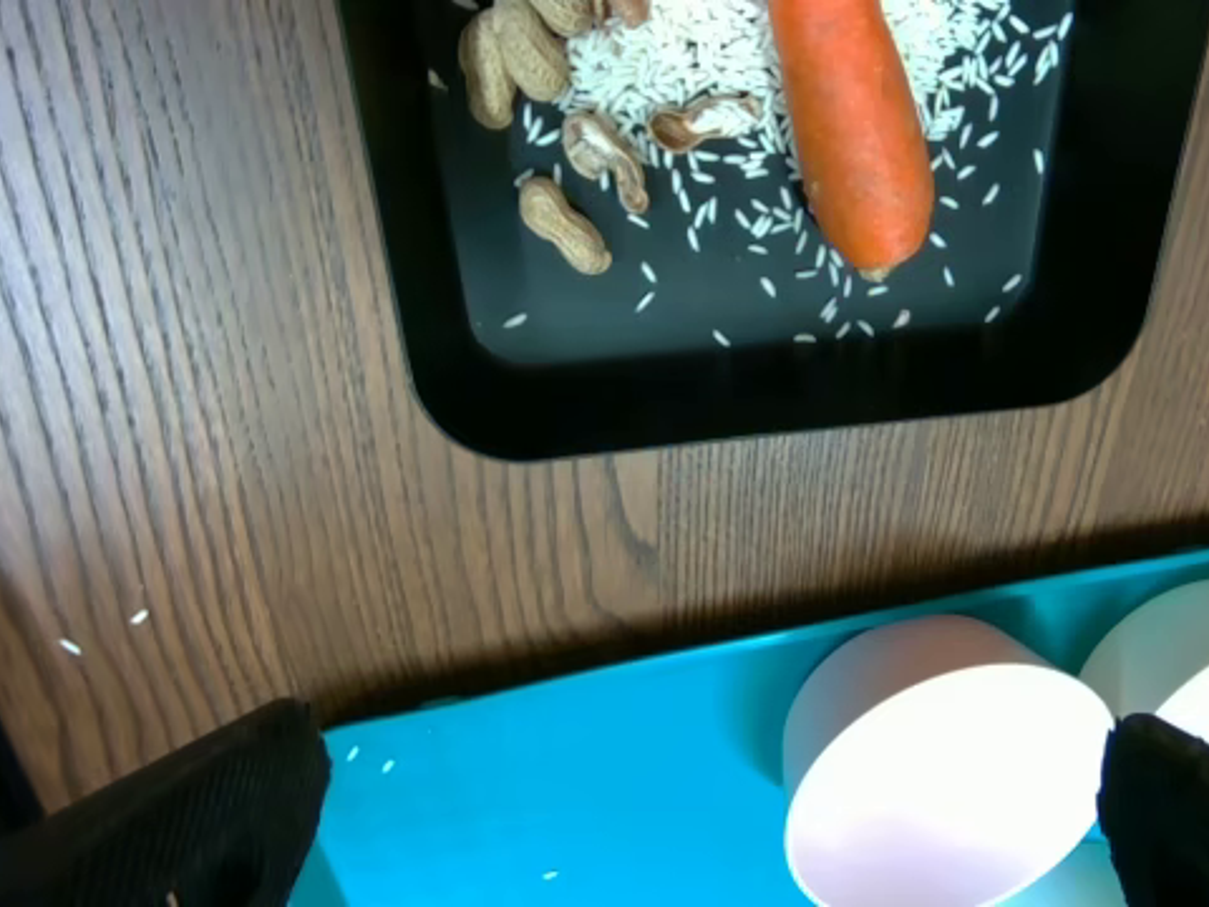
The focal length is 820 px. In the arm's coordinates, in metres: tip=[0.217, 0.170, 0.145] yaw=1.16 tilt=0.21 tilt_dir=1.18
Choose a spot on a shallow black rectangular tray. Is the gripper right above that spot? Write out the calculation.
Shallow black rectangular tray: at (620, 379)
Going straight down, the gripper lands at: (598, 344)
Gap right in the picture ≈ 0.005 m
Gap up in the picture ≈ -0.010 m
Picture right, in the arm's axes = (cos(yaw), sin(yaw)) = (cos(1.16), sin(1.16)) = (0.399, 0.917)
Picture up, in the arm's axes = (-sin(yaw), cos(yaw)) = (-0.917, 0.399)
Move = gap right * picture right + gap up * picture up = 0.005 * (0.399, 0.917) + (-0.010) * (-0.917, 0.399) = (0.011, 0.001) m
Target = tip + move = (0.217, 0.170) + (0.011, 0.001) = (0.228, 0.171) m
Length of the move = sqrt(0.011^2 + 0.001^2) = 0.011 m
Lined up (within 0.02 m)? 0.011 < 0.02, so yes
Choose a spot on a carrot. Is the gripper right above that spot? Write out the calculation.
Carrot: at (855, 117)
Going straight down, the gripper lands at: (598, 344)
Gap right in the picture ≈ 0.059 m
Gap up in the picture ≈ 0.060 m
Picture right, in the arm's axes = (cos(yaw), sin(yaw)) = (cos(1.16), sin(1.16)) = (0.399, 0.917)
Picture up, in the arm's axes = (-sin(yaw), cos(yaw)) = (-0.917, 0.399)
Move = gap right * picture right + gap up * picture up = 0.059 * (0.399, 0.917) + 0.060 * (-0.917, 0.399) = (-0.031, 0.078) m
Target = tip + move = (0.217, 0.170) + (-0.031, 0.078) = (0.186, 0.248) m
Length of the move = sqrt((-0.031)^2 + 0.078^2) = 0.084 m
Lined up (within 0.02 m)? 0.084 >= 0.02, so no
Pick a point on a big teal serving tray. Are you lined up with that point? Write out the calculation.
Big teal serving tray: at (575, 789)
Going straight down, the gripper lands at: (598, 344)
Gap right in the picture ≈ -0.016 m
Gap up in the picture ≈ -0.171 m
Picture right, in the arm's axes = (cos(yaw), sin(yaw)) = (cos(1.16), sin(1.16)) = (0.399, 0.917)
Picture up, in the arm's axes = (-sin(yaw), cos(yaw)) = (-0.917, 0.399)
Move = gap right * picture right + gap up * picture up = -0.016 * (0.399, 0.917) + (-0.171) * (-0.917, 0.399) = (0.150, -0.083) m
Target = tip + move = (0.217, 0.170) + (0.150, -0.083) = (0.367, 0.087) m
Length of the move = sqrt(0.150^2 + (-0.083)^2) = 0.171 m
Lined up (within 0.02 m)? 0.171 >= 0.02, so no
